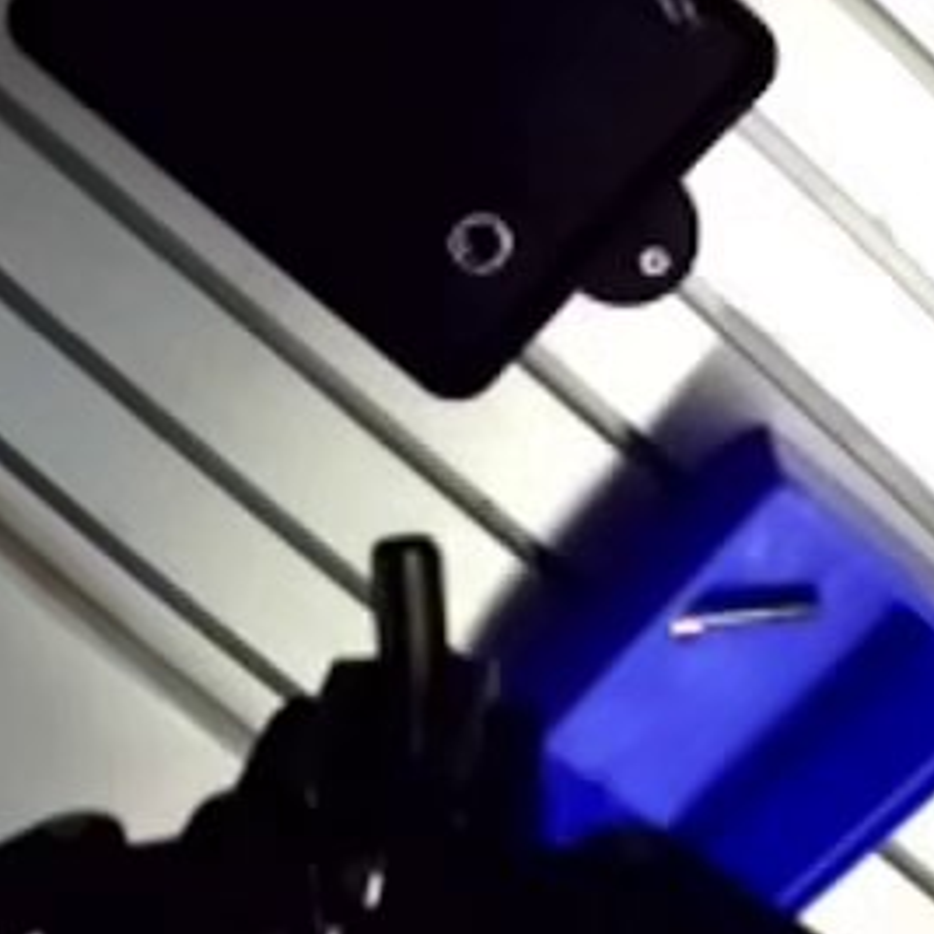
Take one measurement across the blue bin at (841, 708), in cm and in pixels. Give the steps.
True size ≈ 13.1 cm
Edges: (600, 554), (873, 849)
Size in pixels = √((873 − 600)² + (849 − 554)²) = 402 px
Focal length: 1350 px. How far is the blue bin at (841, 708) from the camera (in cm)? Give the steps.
Distance from the camera = focal length × true size / size in pixels = 1350 × 13.1 / 402 = 44.0 cm
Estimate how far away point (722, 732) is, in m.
0.47
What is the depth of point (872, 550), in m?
0.37
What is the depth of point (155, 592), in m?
0.45
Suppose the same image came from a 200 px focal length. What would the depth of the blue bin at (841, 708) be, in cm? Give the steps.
Distance from the camera = focal length × true size / size in pixels = 200 × 13.1 / 402 = 6.5 cm
